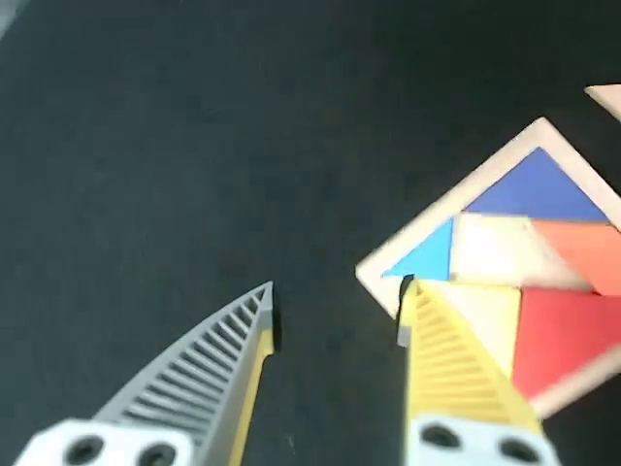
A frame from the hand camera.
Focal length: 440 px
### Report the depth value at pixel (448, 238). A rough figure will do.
Approximately 0.23 m

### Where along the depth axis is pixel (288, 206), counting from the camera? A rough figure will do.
Approximately 0.25 m

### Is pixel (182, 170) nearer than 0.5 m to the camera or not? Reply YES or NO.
YES

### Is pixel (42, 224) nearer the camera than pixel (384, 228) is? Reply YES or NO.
NO

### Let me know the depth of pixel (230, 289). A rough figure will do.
Approximately 0.26 m

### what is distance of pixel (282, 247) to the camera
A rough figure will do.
Approximately 0.25 m

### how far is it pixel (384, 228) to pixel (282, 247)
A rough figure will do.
Approximately 0.06 m

